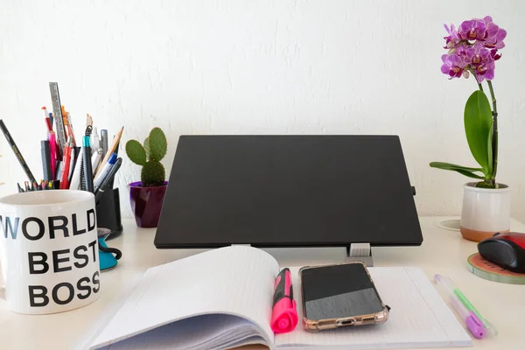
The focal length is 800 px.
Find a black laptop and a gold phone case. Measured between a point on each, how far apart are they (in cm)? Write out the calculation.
Black laptop: at (289, 191), depth ≈ 104.7 cm
Gold phone case: at (346, 319), depth ≈ 75.7 cm
Offset in the image plane ≈ 12.4 cm
Depth offset = 104.7 − 75.7 = 29.0 cm
Straight-line distance = √(offset in the image plane² + depth offset²) = √(12.4² + 29.0²) = 31.5 cm
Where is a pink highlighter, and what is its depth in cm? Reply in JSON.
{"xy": [283, 304], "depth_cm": 78.8}
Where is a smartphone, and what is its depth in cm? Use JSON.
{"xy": [339, 297], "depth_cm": 79.8}
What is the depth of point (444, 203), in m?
1.256
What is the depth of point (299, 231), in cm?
99.7
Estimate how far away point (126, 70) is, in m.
1.209
